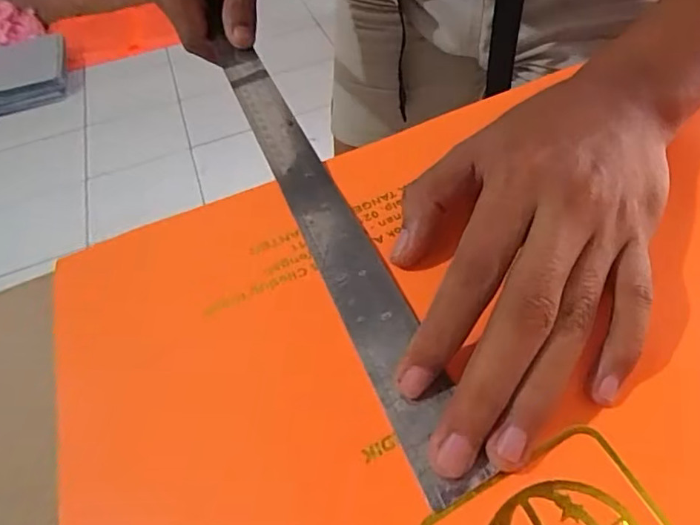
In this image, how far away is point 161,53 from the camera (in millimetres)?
2443

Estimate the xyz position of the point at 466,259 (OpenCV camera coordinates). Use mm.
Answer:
(42, -1, 198)

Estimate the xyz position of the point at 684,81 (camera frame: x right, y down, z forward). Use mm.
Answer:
(160, -86, 233)

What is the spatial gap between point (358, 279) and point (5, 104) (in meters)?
2.478

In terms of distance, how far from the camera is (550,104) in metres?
0.234

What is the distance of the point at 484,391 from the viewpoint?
181 mm

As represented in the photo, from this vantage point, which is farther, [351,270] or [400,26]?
[400,26]

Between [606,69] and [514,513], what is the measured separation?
0.192m

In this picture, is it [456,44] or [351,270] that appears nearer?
[351,270]

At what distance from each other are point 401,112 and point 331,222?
1.122ft

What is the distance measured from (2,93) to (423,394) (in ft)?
8.535

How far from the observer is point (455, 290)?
0.197 m

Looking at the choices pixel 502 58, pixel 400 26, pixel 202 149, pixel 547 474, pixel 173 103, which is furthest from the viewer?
pixel 173 103

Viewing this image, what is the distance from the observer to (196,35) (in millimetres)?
416

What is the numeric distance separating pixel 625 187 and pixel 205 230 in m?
0.193

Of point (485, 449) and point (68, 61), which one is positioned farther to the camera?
point (68, 61)

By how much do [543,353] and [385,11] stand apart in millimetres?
449

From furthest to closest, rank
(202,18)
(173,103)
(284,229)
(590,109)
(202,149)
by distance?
(173,103), (202,149), (202,18), (284,229), (590,109)

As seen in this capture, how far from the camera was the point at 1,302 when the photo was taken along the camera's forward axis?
0.919ft

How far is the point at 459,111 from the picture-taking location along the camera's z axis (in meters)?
0.324

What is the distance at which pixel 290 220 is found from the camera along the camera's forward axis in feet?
0.930

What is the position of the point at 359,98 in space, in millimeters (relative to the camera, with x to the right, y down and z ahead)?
(11, -183, 607)

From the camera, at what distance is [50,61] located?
2393mm
